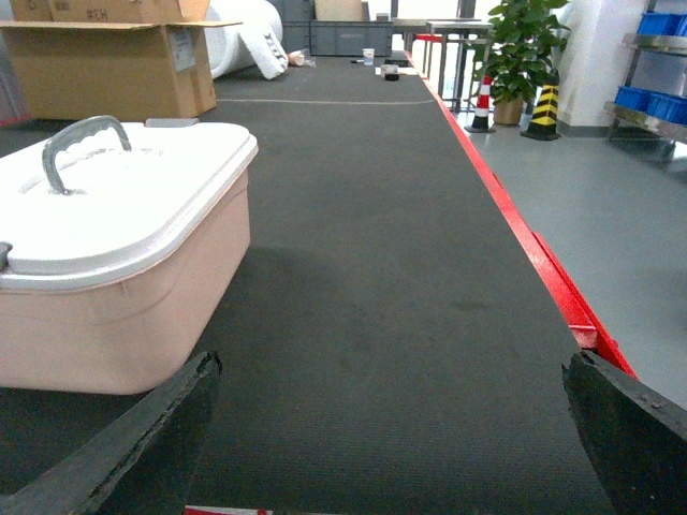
Is the target, the box @ [119, 269], left or right of where the fingers are?

Should be left.

The box @ [119, 269]: how far in front of the fingers, along the direction the hand points, in meters?

Approx. 0.151 m.

